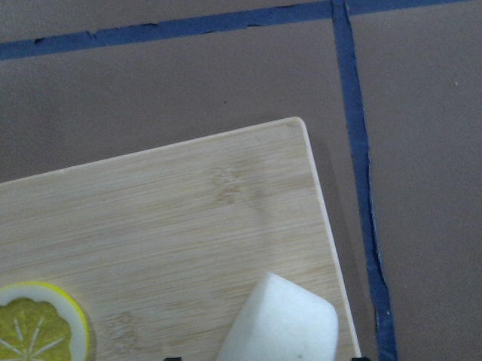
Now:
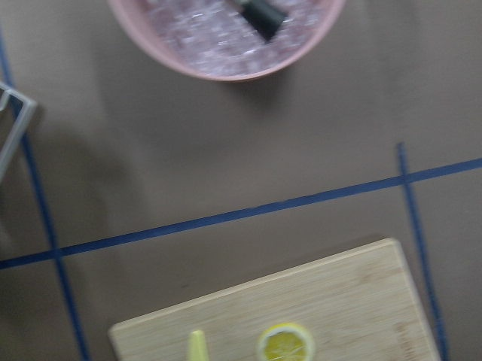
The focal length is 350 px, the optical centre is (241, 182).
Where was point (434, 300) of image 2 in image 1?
[381, 269]
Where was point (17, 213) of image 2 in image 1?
out of view
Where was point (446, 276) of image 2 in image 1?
[410, 218]
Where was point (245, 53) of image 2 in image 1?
out of view
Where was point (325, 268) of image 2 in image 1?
[142, 163]
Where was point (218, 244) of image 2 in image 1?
out of view
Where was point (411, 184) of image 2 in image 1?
[348, 19]
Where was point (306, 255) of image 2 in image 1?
[119, 142]
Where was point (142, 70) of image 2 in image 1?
out of view
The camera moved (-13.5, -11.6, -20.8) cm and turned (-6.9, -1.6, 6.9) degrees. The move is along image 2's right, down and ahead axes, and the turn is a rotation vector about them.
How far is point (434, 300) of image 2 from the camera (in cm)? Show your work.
Match in image 1: (381, 269)
Lens distortion: small
Without the rotation = (381, 269) rotated by (6.9, 1.6, -6.9) degrees = (396, 208)
Disparity in y = 208 - 300 = -92 px
Pixels from centre = 208 - 182 = 26 px
Depth = (focal length * move down - pixels from centre * move ahead) / disparity = (350 * (-11.6) - 26 * (-20.8)) / (-92) = (-4060 - (-540.8)) / (-92) = -3519.2 / (-92) = 38.3 cm
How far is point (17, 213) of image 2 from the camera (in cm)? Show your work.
Match in image 1: out of view, so can't triangulate
Estimated depth ~ 40.7 cm
